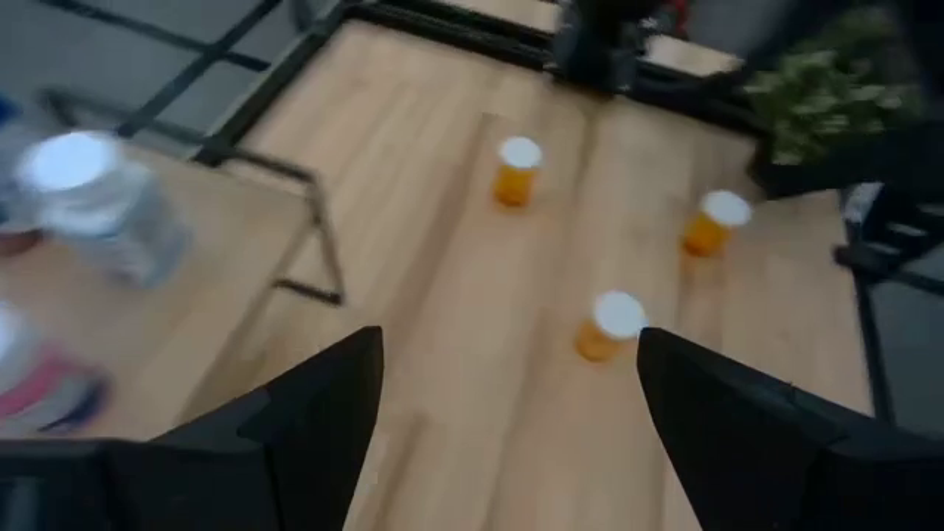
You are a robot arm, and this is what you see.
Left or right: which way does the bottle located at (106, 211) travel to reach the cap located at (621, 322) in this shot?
Right

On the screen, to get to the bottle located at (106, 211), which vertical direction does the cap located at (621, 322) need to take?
Up

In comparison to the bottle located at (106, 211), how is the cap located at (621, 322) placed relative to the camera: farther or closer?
Farther

